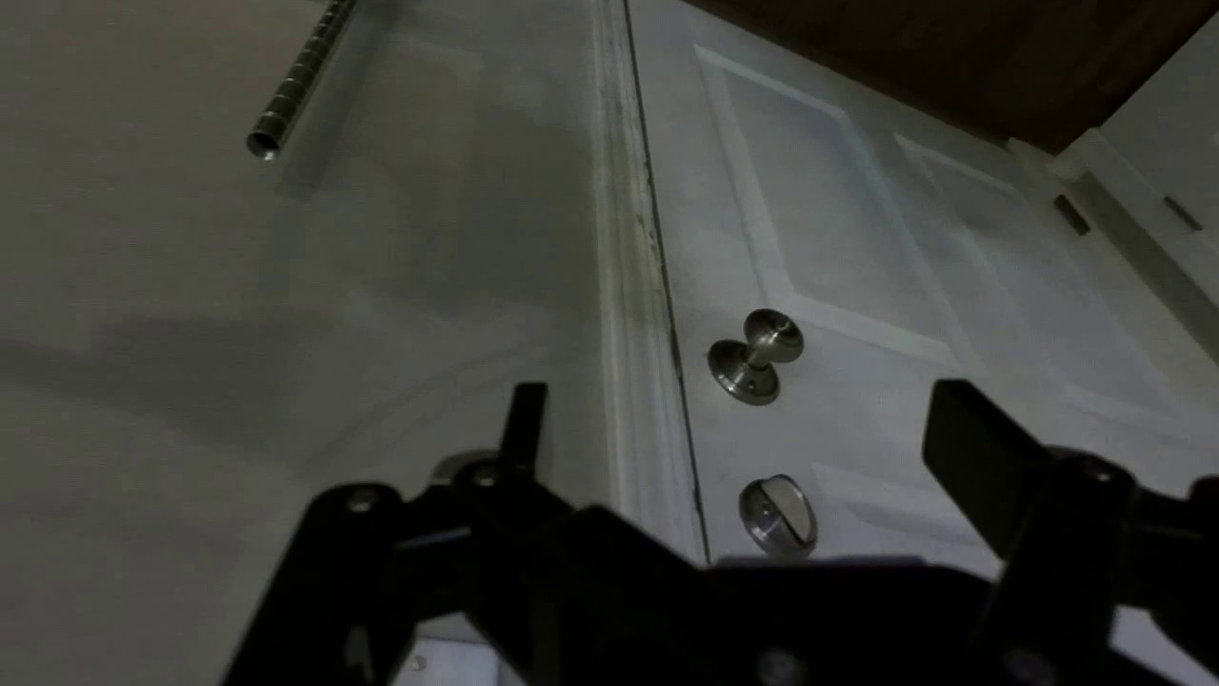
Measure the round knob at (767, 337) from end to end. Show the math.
Real size ≈ 4.7 cm
Endpoints: (745, 339), (802, 336)
Apparent size = √((802 − 745)² + (339 − 336)²) = 57 px
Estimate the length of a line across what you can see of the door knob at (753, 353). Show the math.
Real size ≈ 7.9 cm
Endpoints: (731, 394), (777, 312)
Apparent size = √((777 − 731)² + (394 − 312)²) = 94 px
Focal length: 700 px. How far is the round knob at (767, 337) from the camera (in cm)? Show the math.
Distance = focal length × real size ÷ apparent size = 700 × 4.7 ÷ 57 = 57.7 cm
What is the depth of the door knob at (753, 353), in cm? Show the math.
Distance = focal length × real size ÷ apparent size = 700 × 7.9 ÷ 94 = 58.8 cm
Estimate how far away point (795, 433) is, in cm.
59.5
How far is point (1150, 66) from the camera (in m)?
1.415
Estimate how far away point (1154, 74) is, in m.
1.409
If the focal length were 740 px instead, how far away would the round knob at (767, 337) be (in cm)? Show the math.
Distance = focal length × real size ÷ apparent size = 740 × 4.7 ÷ 57 = 61.0 cm
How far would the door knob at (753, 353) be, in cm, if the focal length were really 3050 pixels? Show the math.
Distance = focal length × real size ÷ apparent size = 3050 × 7.9 ÷ 94 = 256.3 cm
